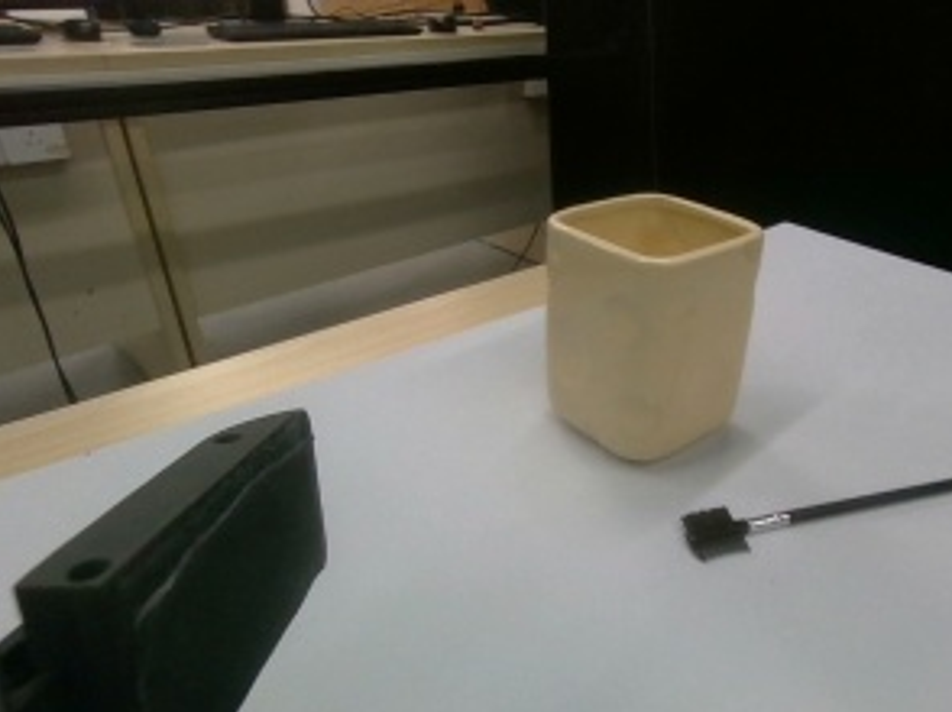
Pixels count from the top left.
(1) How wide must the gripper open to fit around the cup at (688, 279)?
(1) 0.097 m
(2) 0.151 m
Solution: (1) 0.097 m
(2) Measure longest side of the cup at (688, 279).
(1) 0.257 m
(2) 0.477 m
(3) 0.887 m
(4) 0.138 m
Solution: (4) 0.138 m
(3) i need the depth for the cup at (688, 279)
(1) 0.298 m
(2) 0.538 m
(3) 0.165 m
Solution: (1) 0.298 m
